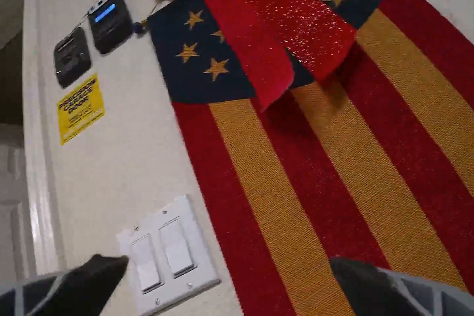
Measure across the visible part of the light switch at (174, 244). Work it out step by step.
True span ≈ 6.3 cm
Endpoints: (168, 223), (184, 273)
Span in the image = √((184 − 168)² + (273 − 223)²) = 52 px
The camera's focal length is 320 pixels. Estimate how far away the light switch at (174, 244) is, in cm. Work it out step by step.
Distance from the camera = focal length × true span / span in the image = 320 × 6.3 / 52 = 38.8 cm
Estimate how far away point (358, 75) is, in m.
0.348
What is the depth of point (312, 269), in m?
0.306
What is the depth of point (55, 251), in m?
0.444
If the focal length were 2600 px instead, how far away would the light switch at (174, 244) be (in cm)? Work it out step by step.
Distance from the camera = focal length × true span / span in the image = 2600 × 6.3 / 52 = 315.0 cm
